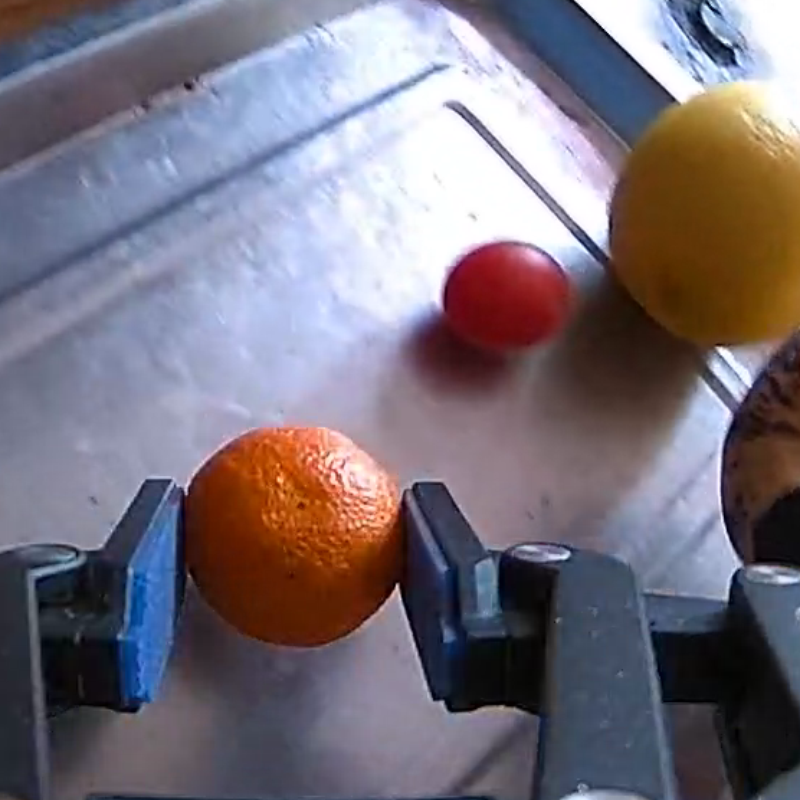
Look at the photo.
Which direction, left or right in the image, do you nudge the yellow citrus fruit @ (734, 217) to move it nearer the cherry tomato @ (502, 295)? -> left
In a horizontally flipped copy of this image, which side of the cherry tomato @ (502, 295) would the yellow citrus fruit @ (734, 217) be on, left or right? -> left
